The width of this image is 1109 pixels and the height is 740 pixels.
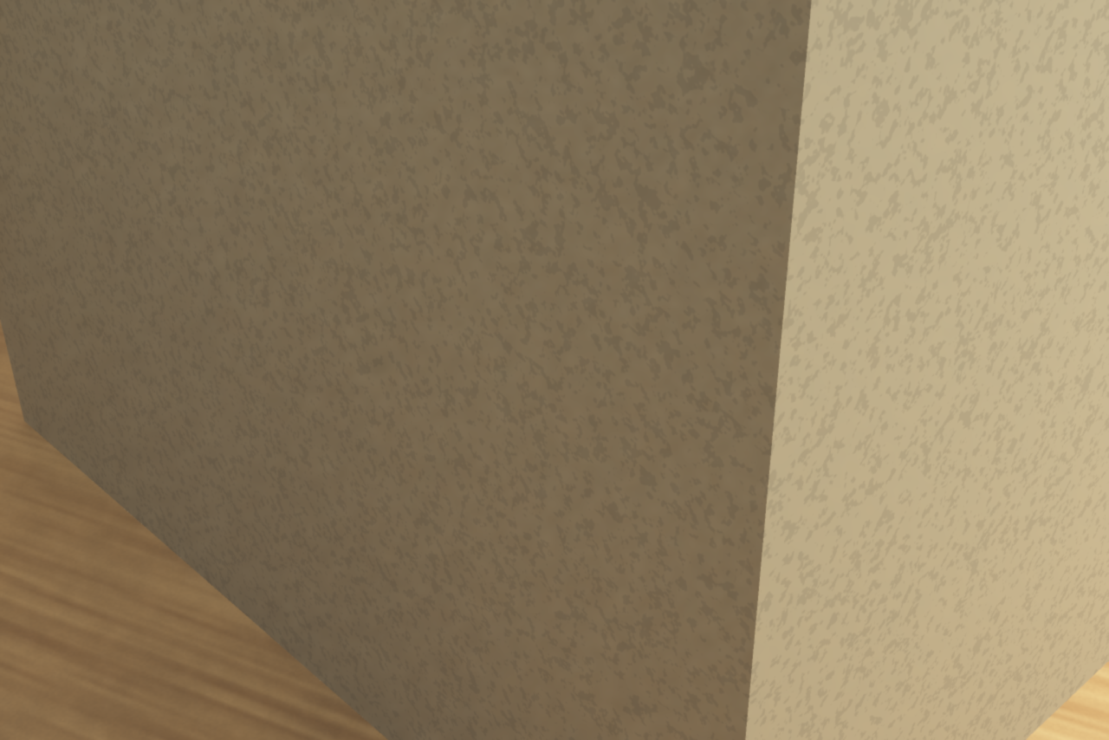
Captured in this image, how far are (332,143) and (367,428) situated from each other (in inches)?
2.16

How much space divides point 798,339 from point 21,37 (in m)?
0.208

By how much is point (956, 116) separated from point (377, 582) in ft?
0.493

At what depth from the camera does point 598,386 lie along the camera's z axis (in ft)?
0.689

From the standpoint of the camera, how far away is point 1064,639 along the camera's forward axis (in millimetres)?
301

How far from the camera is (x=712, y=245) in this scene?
0.597 ft

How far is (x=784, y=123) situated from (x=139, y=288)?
192 millimetres

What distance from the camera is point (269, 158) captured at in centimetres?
25.6

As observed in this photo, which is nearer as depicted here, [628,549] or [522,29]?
[522,29]

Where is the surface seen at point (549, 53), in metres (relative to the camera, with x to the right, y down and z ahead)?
(-0.001, -0.041, 0.191)

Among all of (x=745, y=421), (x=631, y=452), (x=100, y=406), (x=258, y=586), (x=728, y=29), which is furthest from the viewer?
(x=100, y=406)

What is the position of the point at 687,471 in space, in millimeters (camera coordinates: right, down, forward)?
(18, 14, 202)

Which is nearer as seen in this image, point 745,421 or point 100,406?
point 745,421

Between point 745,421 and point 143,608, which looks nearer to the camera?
point 745,421

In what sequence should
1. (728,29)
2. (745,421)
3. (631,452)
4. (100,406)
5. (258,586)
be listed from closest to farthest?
(728,29), (745,421), (631,452), (258,586), (100,406)

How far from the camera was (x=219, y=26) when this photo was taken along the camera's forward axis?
25.1 cm

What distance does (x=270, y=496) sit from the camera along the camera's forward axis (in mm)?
308

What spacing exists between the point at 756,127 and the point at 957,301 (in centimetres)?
5.5

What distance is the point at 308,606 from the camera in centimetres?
31.5

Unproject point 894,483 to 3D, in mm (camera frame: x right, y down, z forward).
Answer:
(50, 17, 217)

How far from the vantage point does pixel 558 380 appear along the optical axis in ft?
0.711

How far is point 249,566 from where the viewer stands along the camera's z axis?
33.1 cm

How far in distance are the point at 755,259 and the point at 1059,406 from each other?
0.320 feet
